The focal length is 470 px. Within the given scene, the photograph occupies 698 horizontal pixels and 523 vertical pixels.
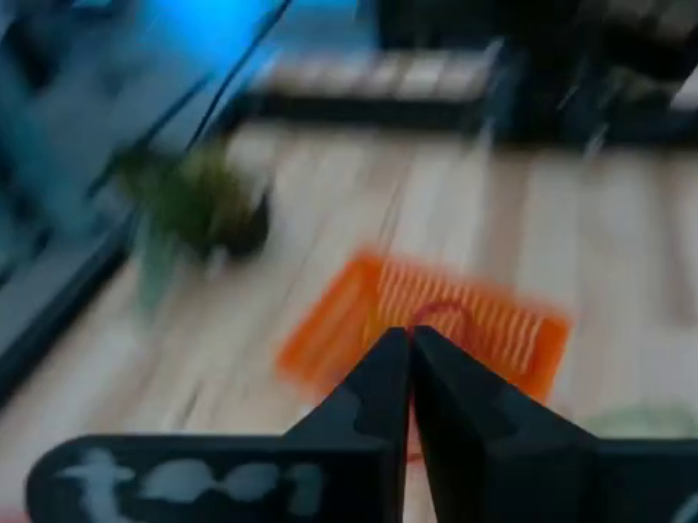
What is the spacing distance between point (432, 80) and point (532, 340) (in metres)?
0.425

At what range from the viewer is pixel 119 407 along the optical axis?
1.149ft

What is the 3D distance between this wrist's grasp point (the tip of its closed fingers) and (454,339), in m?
0.245

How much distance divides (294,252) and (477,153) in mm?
223

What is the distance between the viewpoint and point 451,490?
0.075 meters

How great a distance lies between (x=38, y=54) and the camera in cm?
301.3

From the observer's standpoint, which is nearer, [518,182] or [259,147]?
[518,182]

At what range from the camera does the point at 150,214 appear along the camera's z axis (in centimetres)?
36.5

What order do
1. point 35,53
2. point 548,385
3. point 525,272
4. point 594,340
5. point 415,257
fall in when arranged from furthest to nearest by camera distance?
point 35,53 → point 415,257 → point 525,272 → point 594,340 → point 548,385

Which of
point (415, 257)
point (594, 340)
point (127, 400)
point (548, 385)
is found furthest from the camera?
point (415, 257)

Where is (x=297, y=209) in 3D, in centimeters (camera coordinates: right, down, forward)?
(-5.1, -5.2, 47.9)

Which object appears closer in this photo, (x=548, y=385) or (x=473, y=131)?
(x=548, y=385)

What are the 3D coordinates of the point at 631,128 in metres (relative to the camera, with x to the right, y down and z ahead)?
(0.282, -0.133, 0.454)

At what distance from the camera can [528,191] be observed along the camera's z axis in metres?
0.445

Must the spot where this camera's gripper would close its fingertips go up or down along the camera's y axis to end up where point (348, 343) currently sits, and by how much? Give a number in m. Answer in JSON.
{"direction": "down", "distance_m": 0.040}

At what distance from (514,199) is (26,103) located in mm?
1695

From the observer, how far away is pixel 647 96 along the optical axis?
49.1 centimetres

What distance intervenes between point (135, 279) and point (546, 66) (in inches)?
17.05

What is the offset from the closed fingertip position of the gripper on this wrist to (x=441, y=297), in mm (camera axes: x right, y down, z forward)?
(50, 5, 222)

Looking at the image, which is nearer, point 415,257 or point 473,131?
point 415,257

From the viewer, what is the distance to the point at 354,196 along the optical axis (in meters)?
0.478

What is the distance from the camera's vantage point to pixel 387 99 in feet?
1.906

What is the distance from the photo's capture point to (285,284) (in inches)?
16.17

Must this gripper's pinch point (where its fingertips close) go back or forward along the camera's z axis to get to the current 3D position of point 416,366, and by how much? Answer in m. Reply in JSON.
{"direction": "back", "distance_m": 0.019}

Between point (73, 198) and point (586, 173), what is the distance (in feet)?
6.029

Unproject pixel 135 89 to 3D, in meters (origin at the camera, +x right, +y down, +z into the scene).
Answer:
(-1.237, -1.004, 2.796)

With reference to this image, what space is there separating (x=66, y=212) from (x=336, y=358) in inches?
70.57
